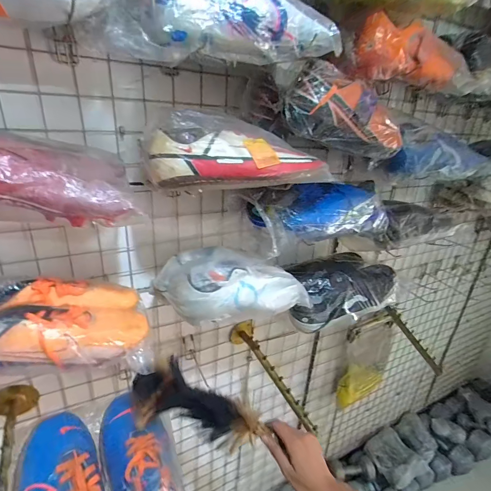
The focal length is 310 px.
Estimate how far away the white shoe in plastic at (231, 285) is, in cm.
56.6
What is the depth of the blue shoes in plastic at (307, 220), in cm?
58.1
